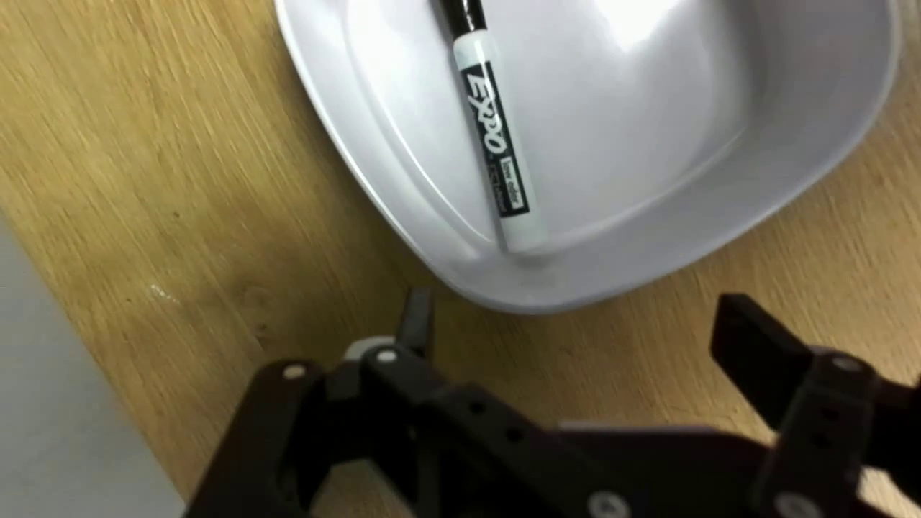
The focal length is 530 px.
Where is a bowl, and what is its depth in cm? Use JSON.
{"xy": [647, 122], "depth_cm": 23.2}
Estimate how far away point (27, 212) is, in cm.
25.8
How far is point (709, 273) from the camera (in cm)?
24.4
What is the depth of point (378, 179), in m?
0.194
